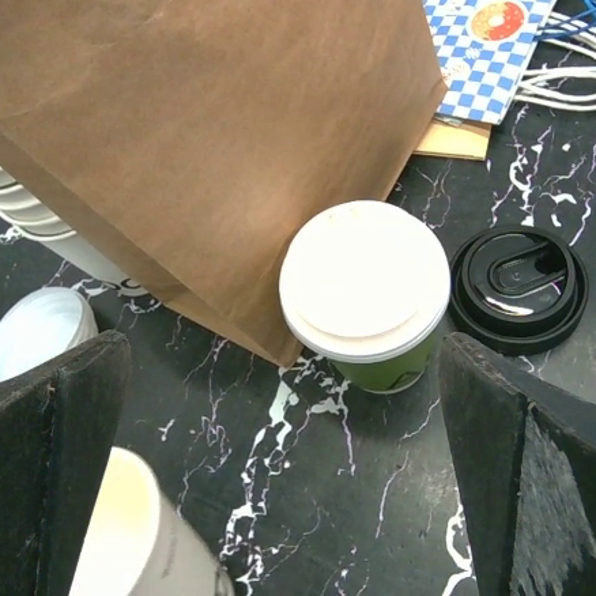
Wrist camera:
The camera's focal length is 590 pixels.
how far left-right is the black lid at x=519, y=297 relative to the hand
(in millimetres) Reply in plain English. The left-right offset of the black lid at x=519, y=297 with respect to the end effector is 142 mm to the right.
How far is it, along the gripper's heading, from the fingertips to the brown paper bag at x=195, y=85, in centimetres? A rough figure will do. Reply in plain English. Along the gripper's pointing direction, the brown paper bag at x=195, y=85 lies ahead of the fingertips by 13 cm.
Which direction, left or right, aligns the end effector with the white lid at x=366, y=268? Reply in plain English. The side of the gripper that the white lid at x=366, y=268 is on is the right.
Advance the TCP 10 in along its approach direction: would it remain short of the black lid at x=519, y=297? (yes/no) no
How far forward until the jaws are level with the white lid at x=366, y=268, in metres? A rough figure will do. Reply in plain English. Moving straight along its axis, the tool tip reaches the level of the white lid at x=366, y=268 after 0.12 m.
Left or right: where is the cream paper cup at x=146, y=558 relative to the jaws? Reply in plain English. Relative to my fingers, the cream paper cup at x=146, y=558 is on my left.
